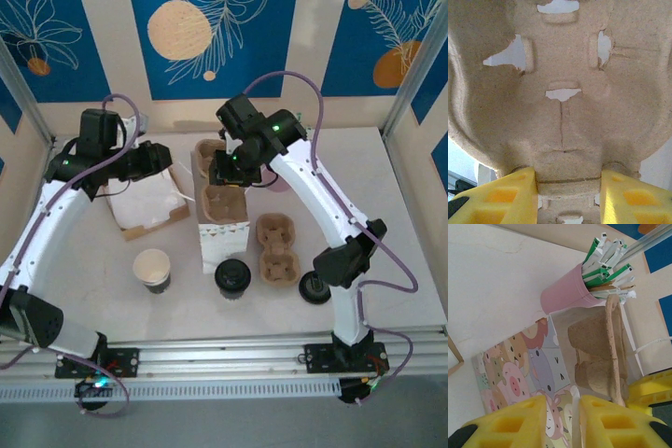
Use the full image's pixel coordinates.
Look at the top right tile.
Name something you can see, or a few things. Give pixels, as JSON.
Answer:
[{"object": "brown moulded-pulp cup carrier", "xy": [568, 93]}]

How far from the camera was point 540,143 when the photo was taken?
0.084 meters

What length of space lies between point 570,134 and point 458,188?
587 mm

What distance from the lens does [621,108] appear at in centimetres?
8.8

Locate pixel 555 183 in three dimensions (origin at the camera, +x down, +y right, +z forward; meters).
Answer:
(0.033, -0.002, 0.086)

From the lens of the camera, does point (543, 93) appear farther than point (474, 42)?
Yes

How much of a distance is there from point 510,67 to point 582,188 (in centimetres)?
6.9

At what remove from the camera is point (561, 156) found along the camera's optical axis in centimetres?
8.3

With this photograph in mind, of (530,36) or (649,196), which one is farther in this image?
(530,36)

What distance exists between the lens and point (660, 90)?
7.3cm

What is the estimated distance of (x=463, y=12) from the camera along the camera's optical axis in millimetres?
67

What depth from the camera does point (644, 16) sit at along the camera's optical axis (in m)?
0.069

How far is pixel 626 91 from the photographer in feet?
0.283

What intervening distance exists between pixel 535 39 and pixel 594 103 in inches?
1.69

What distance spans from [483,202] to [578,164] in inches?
1.59

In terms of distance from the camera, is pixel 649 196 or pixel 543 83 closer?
pixel 649 196

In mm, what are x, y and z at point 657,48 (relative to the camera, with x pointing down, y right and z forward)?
(-25, 38, 70)

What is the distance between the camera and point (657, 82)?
2.89 inches
